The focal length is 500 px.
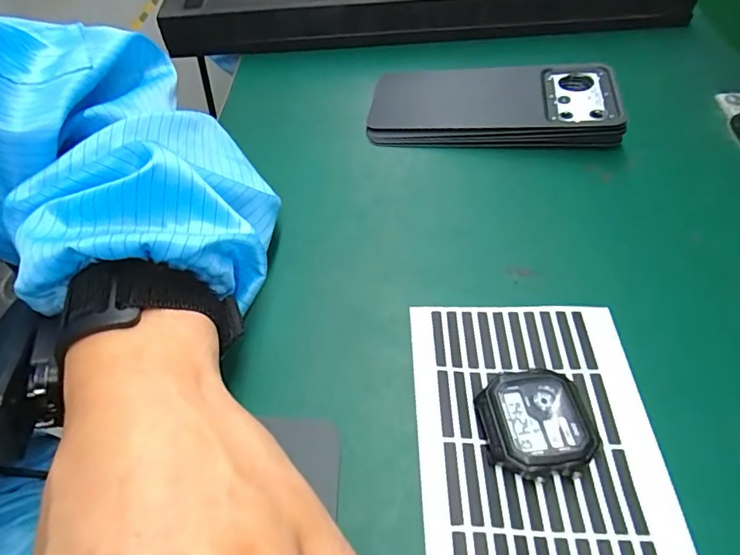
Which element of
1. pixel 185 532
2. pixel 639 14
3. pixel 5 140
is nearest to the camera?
pixel 185 532

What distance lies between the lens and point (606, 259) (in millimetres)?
268

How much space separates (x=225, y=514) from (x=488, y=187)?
0.228 meters

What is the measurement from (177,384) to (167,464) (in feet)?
0.095

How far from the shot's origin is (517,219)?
28.7 centimetres

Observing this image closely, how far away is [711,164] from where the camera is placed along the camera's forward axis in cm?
31.1

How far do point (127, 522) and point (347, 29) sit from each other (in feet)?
1.247

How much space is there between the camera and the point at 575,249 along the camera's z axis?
273 mm

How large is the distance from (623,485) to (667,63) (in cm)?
32.0

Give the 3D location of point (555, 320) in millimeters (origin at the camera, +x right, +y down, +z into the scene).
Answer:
(87, 19, 248)

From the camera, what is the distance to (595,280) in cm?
26.1

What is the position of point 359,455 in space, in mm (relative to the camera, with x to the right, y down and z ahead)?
(-5, 72, 213)

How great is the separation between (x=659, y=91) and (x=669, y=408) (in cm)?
23.9

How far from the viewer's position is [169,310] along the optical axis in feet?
0.630

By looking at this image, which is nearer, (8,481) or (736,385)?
(736,385)

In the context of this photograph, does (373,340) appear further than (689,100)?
No

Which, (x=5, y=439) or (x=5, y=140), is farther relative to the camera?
(x=5, y=140)

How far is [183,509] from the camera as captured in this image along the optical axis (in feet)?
0.474

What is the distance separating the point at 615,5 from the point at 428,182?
23.0cm

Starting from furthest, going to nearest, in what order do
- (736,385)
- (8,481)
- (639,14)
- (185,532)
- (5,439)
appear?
(639,14) → (8,481) → (736,385) → (5,439) → (185,532)

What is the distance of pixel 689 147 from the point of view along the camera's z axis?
31.9 cm

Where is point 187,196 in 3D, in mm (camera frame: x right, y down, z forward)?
(-80, -36, 213)

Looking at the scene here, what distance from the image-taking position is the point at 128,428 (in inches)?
6.27
